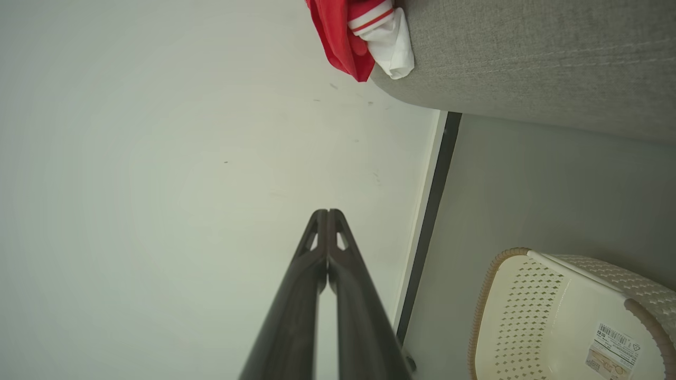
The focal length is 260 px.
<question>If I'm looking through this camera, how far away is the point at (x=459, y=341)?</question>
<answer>The estimated depth of the point at (x=459, y=341) from the camera is 67.3 centimeters.</answer>
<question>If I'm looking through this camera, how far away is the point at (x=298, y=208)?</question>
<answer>The estimated depth of the point at (x=298, y=208) from the camera is 68.2 centimeters.</answer>
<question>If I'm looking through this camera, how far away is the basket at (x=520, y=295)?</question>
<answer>The estimated depth of the basket at (x=520, y=295) from the camera is 41.8 centimeters.</answer>
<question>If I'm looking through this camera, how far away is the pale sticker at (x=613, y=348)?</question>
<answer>The estimated depth of the pale sticker at (x=613, y=348) from the camera is 35.5 centimeters.</answer>
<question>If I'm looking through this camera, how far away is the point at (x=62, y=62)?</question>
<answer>The estimated depth of the point at (x=62, y=62) from the camera is 45.8 centimeters.</answer>
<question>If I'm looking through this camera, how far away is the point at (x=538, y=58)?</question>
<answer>The estimated depth of the point at (x=538, y=58) from the camera is 14.7 centimeters.</answer>
